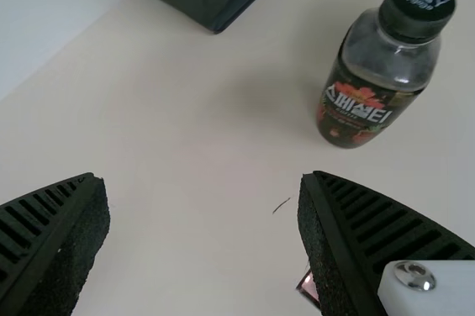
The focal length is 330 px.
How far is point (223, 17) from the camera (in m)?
0.383
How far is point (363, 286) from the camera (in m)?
0.072
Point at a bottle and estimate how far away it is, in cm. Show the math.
Location: (372, 81)
Edge pixels: (341, 45), (430, 79)
Apparent span = √((430 - 341)² + (79 - 45)²) = 95 px
True span ≈ 6.5 cm
Depth = focal length · true span / apparent span = 330 · 6.5 / 95 = 22.6 cm
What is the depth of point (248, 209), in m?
0.315
